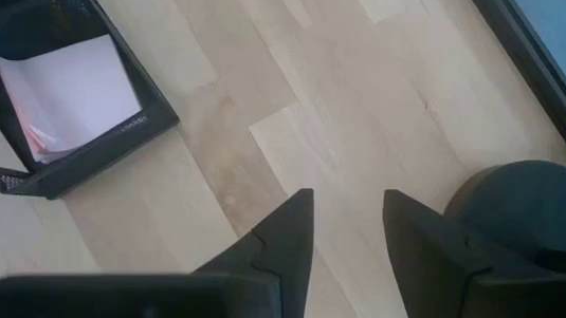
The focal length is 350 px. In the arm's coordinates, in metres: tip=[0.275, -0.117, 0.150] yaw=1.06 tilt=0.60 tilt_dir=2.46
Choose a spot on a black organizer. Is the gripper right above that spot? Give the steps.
Black organizer: pixel (43, 15)
Spot straight below the gripper: (309, 223)
Gap right in the image ≈ -0.190 m
Gap up in the image ≈ 0.139 m
Image right, in the arm's axes = (cos(yaw), sin(yaw)) = (cos(1.06), sin(1.06)) = (0.489, 0.872)
Image up, in the arm's axes = (-sin(yaw), cos(yaw)) = (-0.872, 0.489)
Move = gap right × image right + gap up × image up = -0.190 × (0.489, 0.872) + 0.139 × (-0.872, 0.489) = (-0.214, -0.098) m
Target = tip + move = (0.275, -0.117) + (-0.214, -0.098) = (0.061, -0.215) m
Distance to move = √((-0.214)² + (-0.098)²) = 0.235 m
Lined up (within 0.02 m)? 0.235 ≥ 0.02, so no
